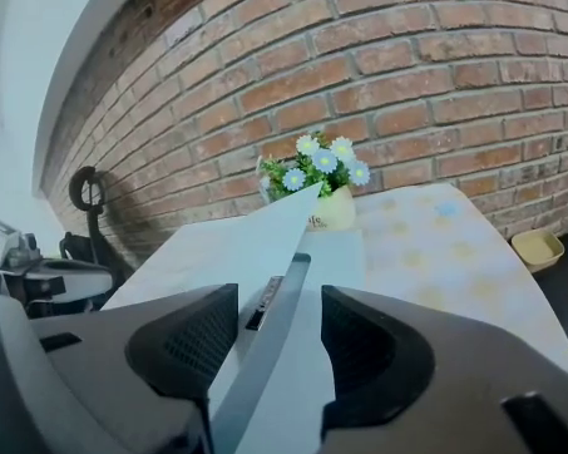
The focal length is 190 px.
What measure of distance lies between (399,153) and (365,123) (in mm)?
93

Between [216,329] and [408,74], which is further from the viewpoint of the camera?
[408,74]

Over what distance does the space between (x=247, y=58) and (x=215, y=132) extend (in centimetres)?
18.3

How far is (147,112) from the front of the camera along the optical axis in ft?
1.308

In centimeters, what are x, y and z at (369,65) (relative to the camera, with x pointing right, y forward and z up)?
(15.4, 24.4, 27.7)

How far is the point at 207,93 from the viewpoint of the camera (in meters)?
0.340

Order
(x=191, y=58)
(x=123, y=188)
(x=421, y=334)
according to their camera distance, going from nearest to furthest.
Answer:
(x=421, y=334), (x=191, y=58), (x=123, y=188)

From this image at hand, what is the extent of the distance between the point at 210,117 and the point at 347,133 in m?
0.310

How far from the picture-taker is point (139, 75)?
1.104ft

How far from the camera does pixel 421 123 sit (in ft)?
0.916

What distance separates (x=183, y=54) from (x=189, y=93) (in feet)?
0.309

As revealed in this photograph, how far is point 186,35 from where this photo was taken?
0.262 metres

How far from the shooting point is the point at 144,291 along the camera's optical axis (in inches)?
15.39

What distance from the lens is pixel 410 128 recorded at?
0.955ft

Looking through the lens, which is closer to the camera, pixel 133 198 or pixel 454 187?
pixel 454 187

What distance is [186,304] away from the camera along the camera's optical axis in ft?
0.270

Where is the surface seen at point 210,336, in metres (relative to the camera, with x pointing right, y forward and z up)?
(-0.035, 0.085, -0.054)

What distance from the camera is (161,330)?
5.8cm

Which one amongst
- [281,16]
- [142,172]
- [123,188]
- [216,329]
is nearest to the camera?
[216,329]

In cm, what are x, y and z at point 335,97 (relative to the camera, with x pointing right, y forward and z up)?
(9.7, 29.4, 23.7)

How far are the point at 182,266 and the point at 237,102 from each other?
398 mm

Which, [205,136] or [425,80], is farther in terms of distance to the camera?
[205,136]

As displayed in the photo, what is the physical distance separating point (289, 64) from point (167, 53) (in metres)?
0.310
